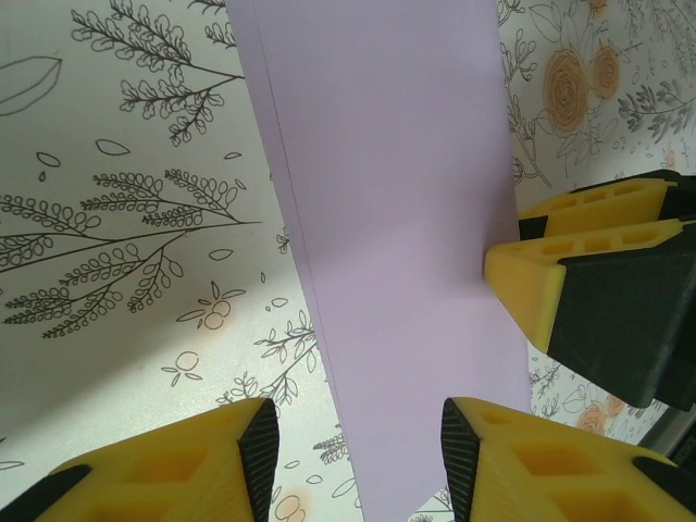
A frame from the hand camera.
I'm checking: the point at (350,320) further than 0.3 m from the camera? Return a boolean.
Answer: False
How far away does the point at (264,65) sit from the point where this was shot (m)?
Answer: 0.12 m
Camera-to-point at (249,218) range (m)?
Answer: 0.12 m
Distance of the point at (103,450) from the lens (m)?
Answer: 0.07 m
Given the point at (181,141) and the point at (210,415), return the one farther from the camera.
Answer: The point at (181,141)
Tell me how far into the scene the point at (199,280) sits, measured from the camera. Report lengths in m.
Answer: 0.12 m
